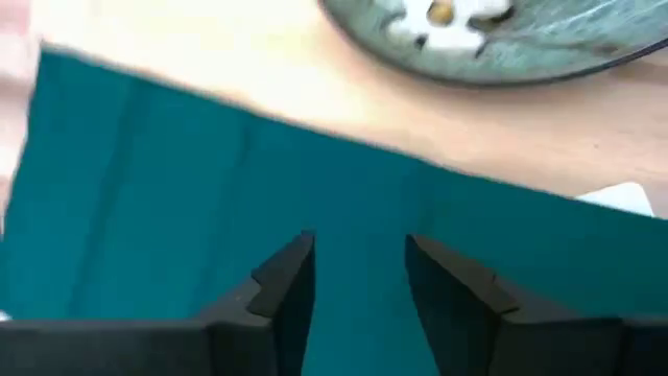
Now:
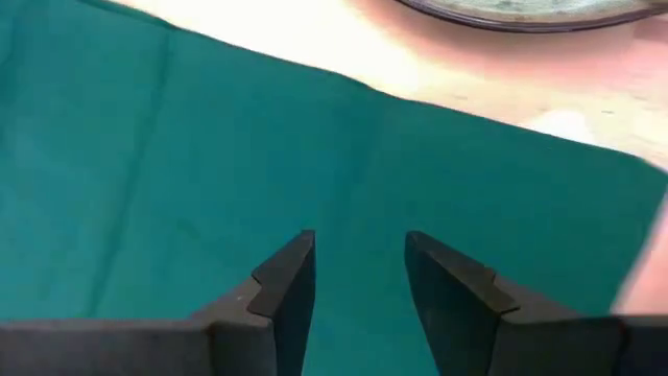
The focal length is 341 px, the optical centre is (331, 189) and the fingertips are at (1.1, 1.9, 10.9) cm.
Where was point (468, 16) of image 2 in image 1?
[459, 78]
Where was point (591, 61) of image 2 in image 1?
[578, 105]
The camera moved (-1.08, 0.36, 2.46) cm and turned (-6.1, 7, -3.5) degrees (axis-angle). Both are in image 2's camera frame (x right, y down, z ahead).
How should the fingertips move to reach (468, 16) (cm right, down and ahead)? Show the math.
Match in image 1: (459, 78)
Lens distortion: small
With the camera's turn undone = (459, 78) rotated by (6.1, -7, 3.5) degrees = (425, 48)
Parallax in x = 425 - 468 = -43 px
Pixels from centre = 425 - 331 = 94 px
Depth = (focal length · move right - pixels from centre · move ahead) / parallax = (341 · (-1.08) - 94 · 2.46) / (-43) = (-368.28 - 231.24) / (-43) = -599.52 / (-43) = 13.9 cm
Right of the camera = (x - centre x) · depth / focal length = (468 - 331) · 13.9 / 341 = 5.6 cm
Down from the camera = (y - centre y) · depth / focal length = (16 - 189) · 13.9 / 341 = -7.1 cm
From the fingertips = (right, down, depth) - fingertips = (5.6, -7.1, 13.9) - (1.1, 1.9, 10.9) = (4.5, -9.0, 3.0) cm
Between the fingers? no
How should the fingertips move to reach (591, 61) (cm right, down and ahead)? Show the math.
Match in image 1: (578, 105)
Lens distortion: small
With the camera's turn undone = (578, 105) rotated by (6.1, -7, 3.5) degrees = (531, 87)
Parallax in x = 531 - 591 = -60 px
Pixels from centre = 531 - 331 = 200 px
Depth = (focal length · move right - pixels from centre · move ahead) / parallax = (341 · (-1.08) - 200 · 2.46) / (-60) = (-368.28 - 492) / (-60) = -860.28 / (-60) = 14.3 cm
Right of the camera ≈ 11.1 cm
Down from the camera ≈ -5.4 cm
From the fingertips = (right, down, depth) - fingertips = (11.1, -5.4, 14.3) - (1.1, 1.9, 10.9) = (10.0, -7.3, 3.4) cm
Between the fingers? no
